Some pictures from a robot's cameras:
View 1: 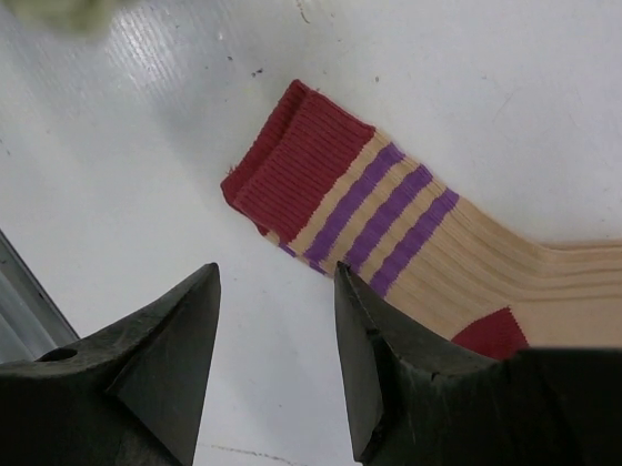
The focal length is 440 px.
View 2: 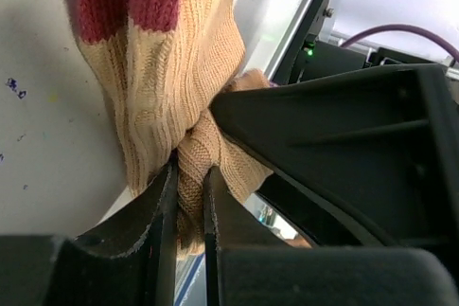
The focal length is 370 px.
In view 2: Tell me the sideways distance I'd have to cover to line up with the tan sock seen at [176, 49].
0.3 cm left
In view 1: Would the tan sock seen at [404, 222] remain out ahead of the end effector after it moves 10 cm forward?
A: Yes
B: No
B
